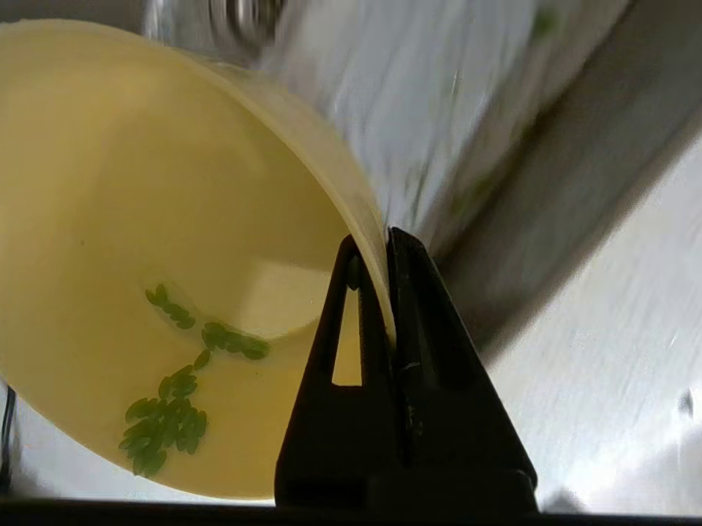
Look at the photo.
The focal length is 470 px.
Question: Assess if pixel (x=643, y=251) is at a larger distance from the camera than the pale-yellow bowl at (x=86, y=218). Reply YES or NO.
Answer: YES

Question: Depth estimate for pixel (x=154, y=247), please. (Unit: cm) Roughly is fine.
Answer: about 18 centimetres

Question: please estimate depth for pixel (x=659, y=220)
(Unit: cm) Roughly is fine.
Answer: about 23 centimetres

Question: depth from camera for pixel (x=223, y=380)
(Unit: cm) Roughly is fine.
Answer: about 18 centimetres

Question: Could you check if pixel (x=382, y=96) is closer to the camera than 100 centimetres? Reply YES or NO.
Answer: YES

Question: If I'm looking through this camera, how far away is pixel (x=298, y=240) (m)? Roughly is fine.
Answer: about 0.17 metres

